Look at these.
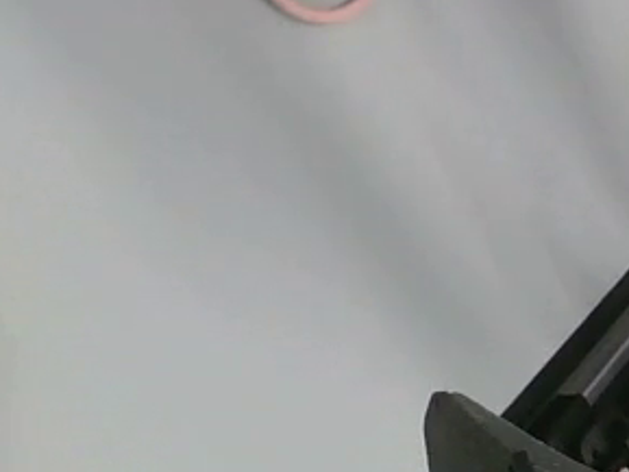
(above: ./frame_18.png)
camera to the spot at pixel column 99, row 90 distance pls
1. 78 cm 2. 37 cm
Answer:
2.
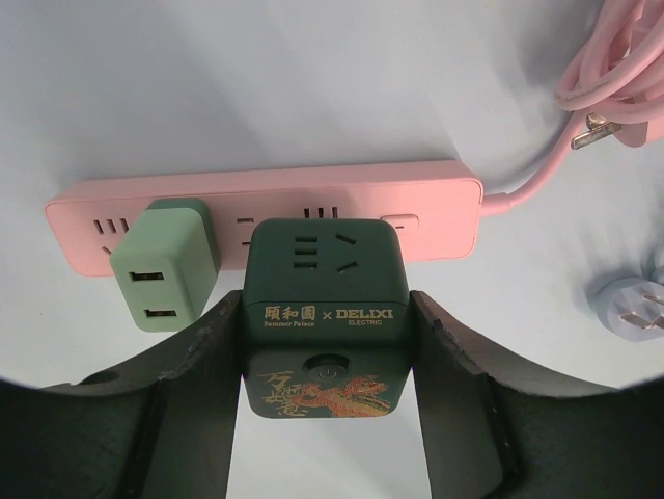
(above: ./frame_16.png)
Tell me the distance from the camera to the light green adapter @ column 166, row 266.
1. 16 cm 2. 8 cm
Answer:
1.
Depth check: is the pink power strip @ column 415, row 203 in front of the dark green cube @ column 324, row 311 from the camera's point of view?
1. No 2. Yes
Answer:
1.
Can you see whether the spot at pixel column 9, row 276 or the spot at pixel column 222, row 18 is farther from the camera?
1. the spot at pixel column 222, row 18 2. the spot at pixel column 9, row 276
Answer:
2.
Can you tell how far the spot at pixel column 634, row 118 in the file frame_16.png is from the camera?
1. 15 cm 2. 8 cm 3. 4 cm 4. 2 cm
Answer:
1.
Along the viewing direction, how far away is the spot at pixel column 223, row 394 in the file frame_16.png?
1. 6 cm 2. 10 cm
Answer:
2.
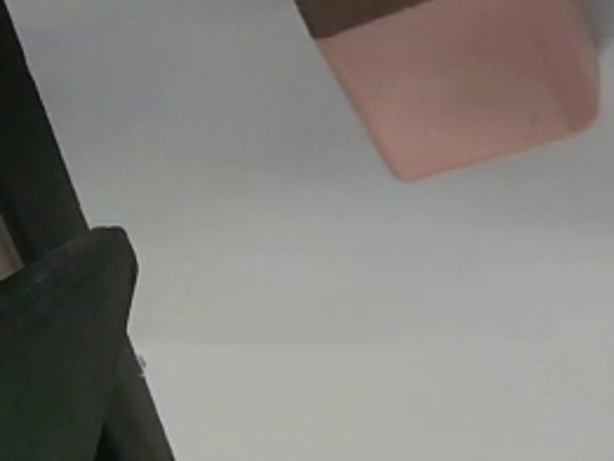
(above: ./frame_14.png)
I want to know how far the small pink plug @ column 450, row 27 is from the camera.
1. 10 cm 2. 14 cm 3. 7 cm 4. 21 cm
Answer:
2.
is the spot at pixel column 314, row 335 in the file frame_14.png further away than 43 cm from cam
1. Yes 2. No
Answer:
2.
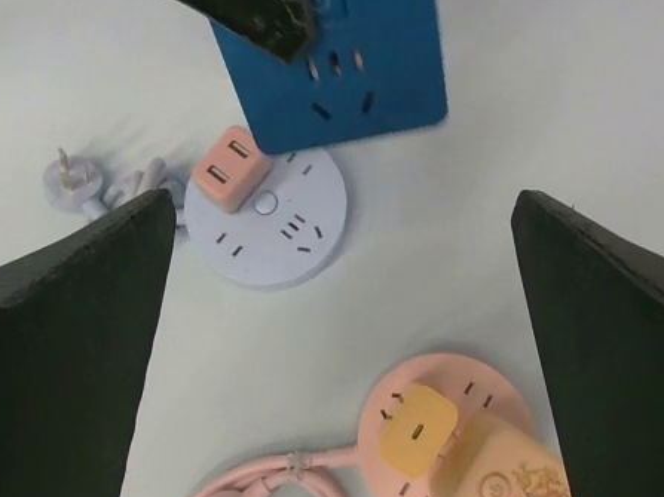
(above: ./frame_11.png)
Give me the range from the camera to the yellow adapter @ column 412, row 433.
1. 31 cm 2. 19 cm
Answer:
1.
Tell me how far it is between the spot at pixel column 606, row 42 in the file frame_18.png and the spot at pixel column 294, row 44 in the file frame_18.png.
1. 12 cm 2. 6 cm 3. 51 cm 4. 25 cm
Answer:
4.
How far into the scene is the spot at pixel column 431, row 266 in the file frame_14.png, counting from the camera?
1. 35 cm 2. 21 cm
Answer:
2.
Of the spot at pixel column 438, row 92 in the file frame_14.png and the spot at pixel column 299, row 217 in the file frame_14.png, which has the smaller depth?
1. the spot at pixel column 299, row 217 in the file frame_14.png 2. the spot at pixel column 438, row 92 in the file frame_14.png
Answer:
2.
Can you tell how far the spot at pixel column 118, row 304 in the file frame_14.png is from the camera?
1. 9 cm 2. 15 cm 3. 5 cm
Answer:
2.
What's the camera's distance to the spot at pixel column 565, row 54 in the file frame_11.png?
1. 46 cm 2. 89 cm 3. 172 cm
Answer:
1.
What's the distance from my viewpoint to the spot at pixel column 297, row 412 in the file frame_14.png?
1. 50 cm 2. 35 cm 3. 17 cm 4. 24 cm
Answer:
4.
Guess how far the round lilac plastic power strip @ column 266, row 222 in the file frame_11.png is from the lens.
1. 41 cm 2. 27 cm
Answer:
1.
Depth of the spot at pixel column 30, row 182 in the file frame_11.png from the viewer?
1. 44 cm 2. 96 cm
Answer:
1.
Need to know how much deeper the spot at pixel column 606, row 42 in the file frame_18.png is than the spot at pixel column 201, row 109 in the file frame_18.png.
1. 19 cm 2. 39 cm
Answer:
1.
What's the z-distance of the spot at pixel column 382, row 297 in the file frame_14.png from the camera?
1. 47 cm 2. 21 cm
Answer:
2.
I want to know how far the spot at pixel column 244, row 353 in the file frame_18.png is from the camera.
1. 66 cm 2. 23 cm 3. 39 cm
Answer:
3.
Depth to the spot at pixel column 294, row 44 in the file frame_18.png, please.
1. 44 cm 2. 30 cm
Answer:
1.
